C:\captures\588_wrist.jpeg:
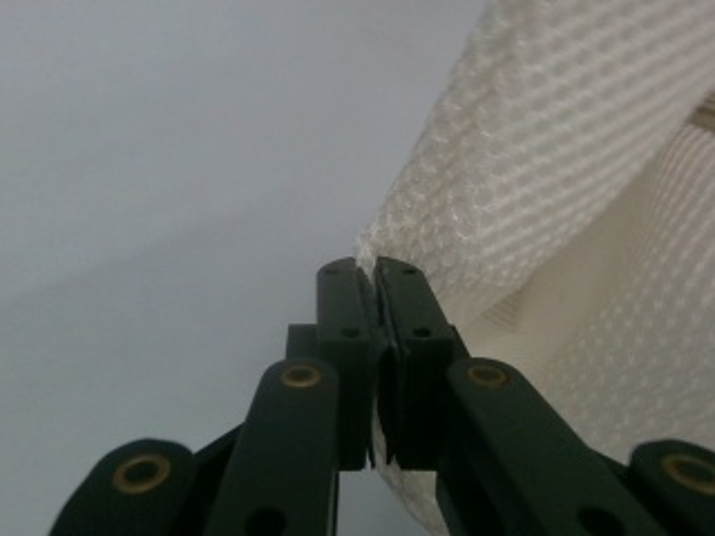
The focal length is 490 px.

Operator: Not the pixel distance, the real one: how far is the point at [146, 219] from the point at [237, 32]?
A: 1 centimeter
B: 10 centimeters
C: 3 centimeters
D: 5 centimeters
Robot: B: 10 centimeters
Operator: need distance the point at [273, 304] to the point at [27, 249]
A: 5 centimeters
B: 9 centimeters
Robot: B: 9 centimeters
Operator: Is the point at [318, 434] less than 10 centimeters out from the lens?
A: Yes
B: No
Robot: A: Yes
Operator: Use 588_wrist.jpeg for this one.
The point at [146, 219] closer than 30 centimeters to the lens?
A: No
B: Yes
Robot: B: Yes
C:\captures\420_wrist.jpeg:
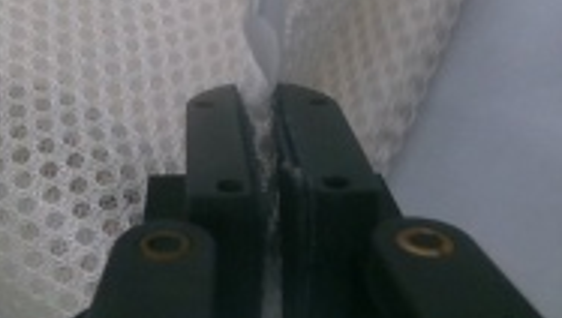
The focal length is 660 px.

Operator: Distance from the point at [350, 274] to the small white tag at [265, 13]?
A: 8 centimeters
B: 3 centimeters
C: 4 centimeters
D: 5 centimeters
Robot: D: 5 centimeters
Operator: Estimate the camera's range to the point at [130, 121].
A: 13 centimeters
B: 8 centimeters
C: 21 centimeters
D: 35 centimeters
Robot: A: 13 centimeters
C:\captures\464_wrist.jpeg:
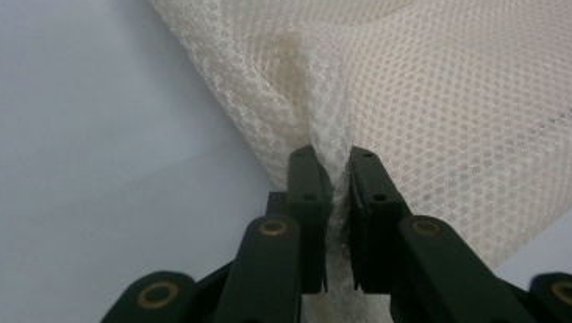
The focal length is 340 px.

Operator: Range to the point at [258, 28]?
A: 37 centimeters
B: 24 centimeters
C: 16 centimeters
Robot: C: 16 centimeters
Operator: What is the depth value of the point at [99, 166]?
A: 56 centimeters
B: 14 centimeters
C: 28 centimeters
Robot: B: 14 centimeters
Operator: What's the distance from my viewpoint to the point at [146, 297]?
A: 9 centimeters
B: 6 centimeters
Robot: B: 6 centimeters
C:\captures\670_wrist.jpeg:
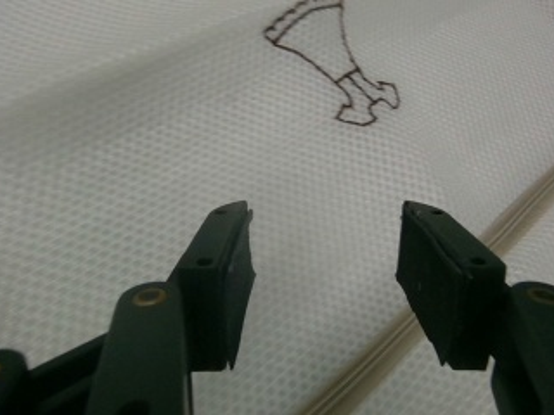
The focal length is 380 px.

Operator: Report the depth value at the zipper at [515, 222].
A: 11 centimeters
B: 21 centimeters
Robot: B: 21 centimeters
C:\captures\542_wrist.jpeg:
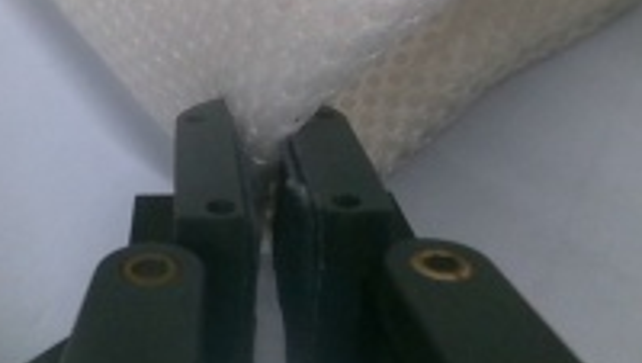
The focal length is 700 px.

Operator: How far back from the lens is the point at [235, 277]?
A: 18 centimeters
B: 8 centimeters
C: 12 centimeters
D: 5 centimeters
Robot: B: 8 centimeters
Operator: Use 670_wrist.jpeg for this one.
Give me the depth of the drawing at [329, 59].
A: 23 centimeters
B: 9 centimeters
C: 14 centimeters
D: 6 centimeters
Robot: A: 23 centimeters
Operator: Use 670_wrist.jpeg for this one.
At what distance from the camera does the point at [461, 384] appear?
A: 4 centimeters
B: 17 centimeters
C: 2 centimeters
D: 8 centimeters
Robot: B: 17 centimeters
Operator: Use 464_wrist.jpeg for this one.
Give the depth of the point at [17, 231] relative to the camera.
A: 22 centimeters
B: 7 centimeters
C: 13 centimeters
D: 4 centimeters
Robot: C: 13 centimeters
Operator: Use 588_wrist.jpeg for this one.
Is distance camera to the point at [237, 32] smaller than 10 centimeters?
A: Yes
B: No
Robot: B: No
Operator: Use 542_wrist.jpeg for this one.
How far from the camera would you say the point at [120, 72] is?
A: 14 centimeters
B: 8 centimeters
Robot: A: 14 centimeters
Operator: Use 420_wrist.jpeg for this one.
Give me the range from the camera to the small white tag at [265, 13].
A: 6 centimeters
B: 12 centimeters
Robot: B: 12 centimeters
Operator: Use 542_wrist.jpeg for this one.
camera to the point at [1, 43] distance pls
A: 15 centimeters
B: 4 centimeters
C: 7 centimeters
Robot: A: 15 centimeters
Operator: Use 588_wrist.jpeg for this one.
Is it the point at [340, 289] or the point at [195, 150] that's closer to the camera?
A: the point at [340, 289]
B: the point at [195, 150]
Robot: A: the point at [340, 289]
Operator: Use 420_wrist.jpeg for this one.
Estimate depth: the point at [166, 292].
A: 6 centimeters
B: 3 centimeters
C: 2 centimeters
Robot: A: 6 centimeters
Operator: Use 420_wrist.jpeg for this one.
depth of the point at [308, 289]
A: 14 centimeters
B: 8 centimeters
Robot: B: 8 centimeters
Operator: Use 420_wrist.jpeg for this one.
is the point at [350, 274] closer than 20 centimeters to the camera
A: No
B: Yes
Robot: B: Yes
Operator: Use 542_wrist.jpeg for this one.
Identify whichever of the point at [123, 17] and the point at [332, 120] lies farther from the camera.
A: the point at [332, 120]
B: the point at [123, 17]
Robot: B: the point at [123, 17]
